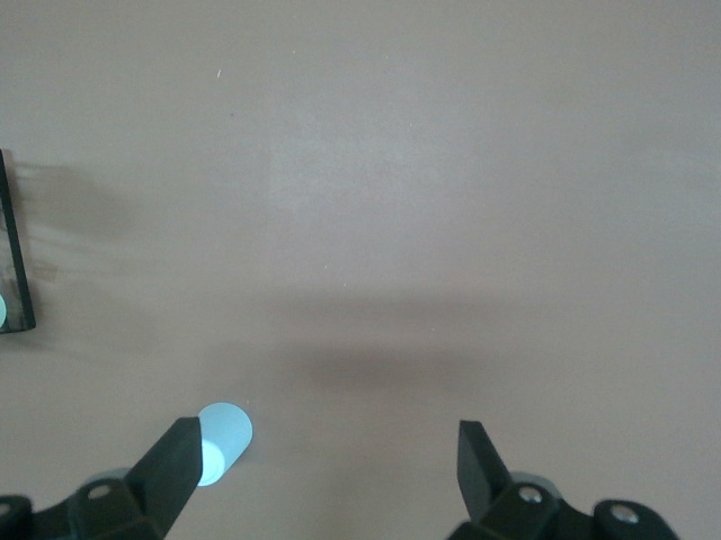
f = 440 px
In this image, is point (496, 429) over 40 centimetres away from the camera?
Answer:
yes
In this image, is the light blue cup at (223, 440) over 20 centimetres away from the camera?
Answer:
yes
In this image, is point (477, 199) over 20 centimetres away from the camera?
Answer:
yes
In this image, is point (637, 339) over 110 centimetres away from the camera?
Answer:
no
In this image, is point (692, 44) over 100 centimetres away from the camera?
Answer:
no
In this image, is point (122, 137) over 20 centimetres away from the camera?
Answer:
yes
